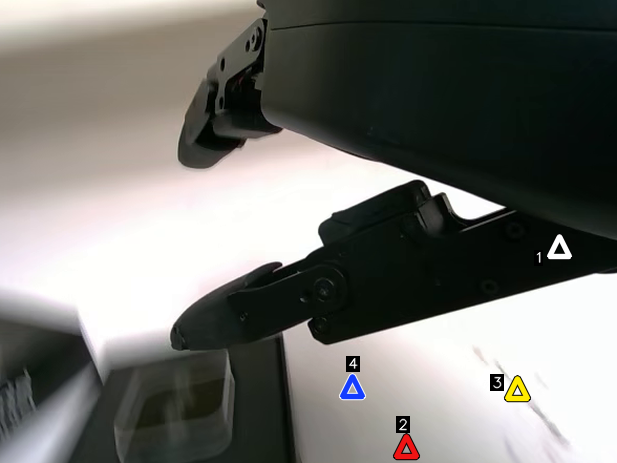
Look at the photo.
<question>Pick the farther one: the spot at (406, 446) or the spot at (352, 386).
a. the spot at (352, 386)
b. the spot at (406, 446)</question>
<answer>a</answer>
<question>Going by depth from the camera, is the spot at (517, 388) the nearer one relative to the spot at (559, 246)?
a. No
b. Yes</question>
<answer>a</answer>
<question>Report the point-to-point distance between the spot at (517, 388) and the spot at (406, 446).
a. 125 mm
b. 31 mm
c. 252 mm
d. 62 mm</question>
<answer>d</answer>
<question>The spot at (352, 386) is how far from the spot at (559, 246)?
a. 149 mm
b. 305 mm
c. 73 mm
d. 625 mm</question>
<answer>a</answer>
